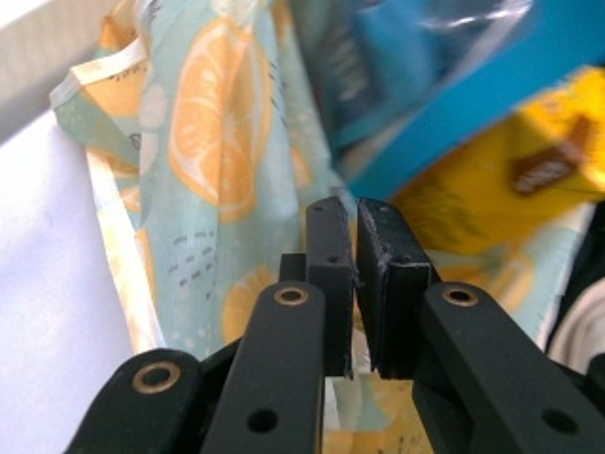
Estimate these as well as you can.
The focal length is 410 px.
Query: What's the as-the-crow-flies distance from the spot at (74, 192) to the spot at (380, 169)? Give it in m.
Result: approximately 0.124 meters
Query: What is the distance between the spot at (585, 320) and the spot at (303, 50), measured point to point? Give it in m.
Result: approximately 0.292 meters
Query: depth of the spot at (178, 201)
Give it in m.
Result: approximately 0.099 meters
Query: Distance of the spot at (303, 50) from the lens? Give it in m.
Result: approximately 0.121 meters
Query: Which sits in front relative to the camera, the spot at (74, 192) or the spot at (265, 174)?
Result: the spot at (265, 174)
Query: Report the point-to-point distance between the spot at (265, 174) and the spot at (178, 201). Give it in m.
Result: approximately 0.024 meters
